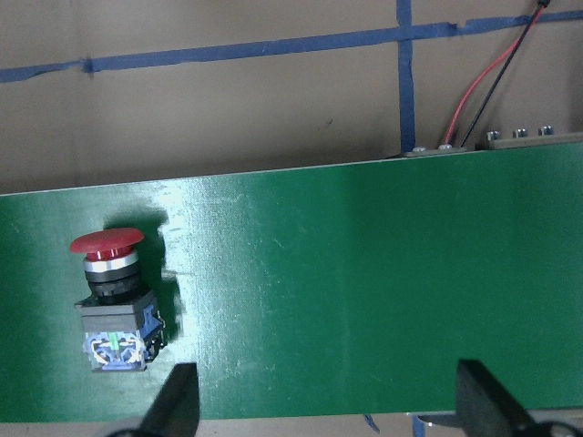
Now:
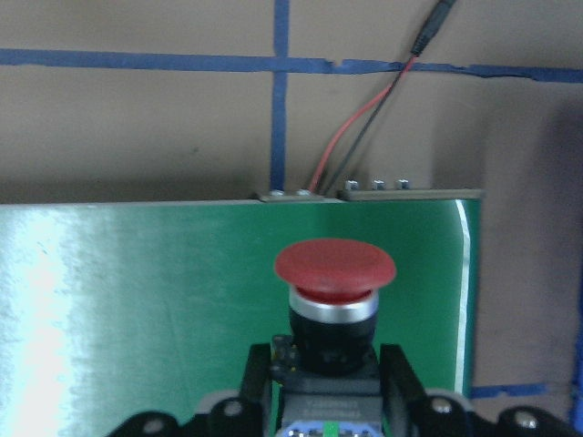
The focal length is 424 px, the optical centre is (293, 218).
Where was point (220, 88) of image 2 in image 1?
[350, 63]
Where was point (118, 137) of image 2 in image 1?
[261, 117]
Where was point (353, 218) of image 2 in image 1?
[498, 164]
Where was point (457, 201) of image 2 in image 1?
out of view
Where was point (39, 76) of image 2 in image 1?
[194, 71]
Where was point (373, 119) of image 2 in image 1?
[502, 75]
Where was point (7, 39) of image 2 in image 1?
[167, 43]
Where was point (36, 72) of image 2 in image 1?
[191, 68]
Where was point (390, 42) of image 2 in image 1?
out of view
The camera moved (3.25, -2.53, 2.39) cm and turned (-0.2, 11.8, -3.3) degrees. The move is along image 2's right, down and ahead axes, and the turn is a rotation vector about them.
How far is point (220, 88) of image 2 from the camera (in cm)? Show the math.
Match in image 1: (350, 63)
Lens distortion: small
Without the rotation = (350, 63) rotated by (0.2, -11.8, 3.3) degrees = (271, 64)
Disparity in x = 271 - 220 = 51 px
Pixels from centre = 271 - 293 = -22 px
Depth = (focal length * move right - pixels from centre * move ahead) / disparity = (424 * 3.25 - (-22) * 2.39) / 51 = (1378 - (-52.58)) / 51 = 1430.58 / 51 = 28.1 cm
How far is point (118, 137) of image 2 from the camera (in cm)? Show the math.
Match in image 1: (261, 117)
Lens distortion: small
Without the rotation = (261, 117) rotated by (0.2, -11.8, 3.3) degrees = (177, 107)
Disparity in x = 177 - 118 = 59 px
Pixels from centre = 177 - 293 = -116 px
Depth = (focal length * move right - pixels from centre * move ahead) / disparity = (424 * 3.25 - (-116) * 2.39) / 59 = (1378 - (-277.24)) / 59 = 1655.24 / 59 = 28.1 cm
